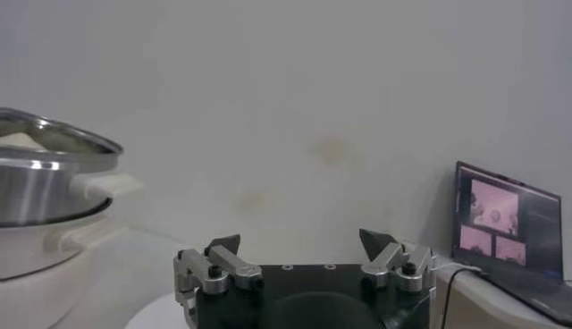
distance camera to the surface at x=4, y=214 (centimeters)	26
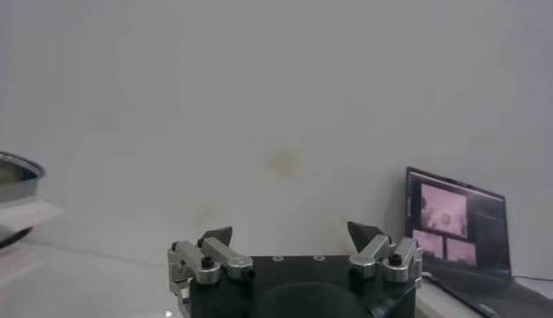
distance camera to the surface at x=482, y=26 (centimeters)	83
